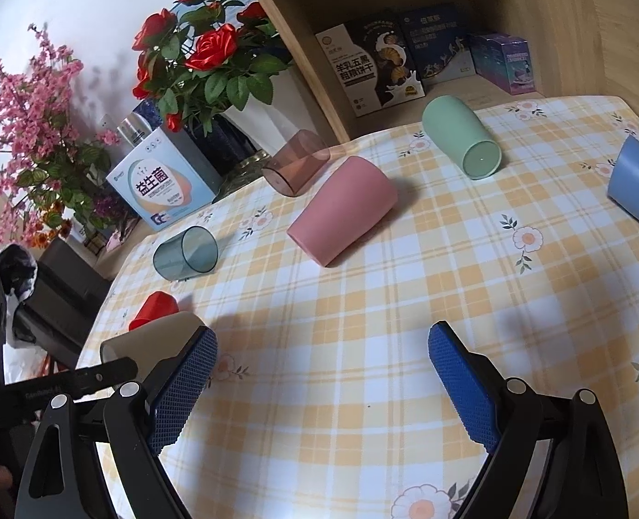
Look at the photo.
Operator: I'm wondering how far the checked tablecloth at (371,316) is from the point at (508,381). (Unit: metres) Leave out the unit.
Robot: 0.166
Operator: I'm wondering how far the point at (226,99) is from the point at (265,457). (Unit: metres) Leave out the unit.
Robot: 0.469
Operator: I'm wondering how far the point at (424,325) is from the point at (501,343). (Unit: metres) Leave out the unit.
Robot: 0.063
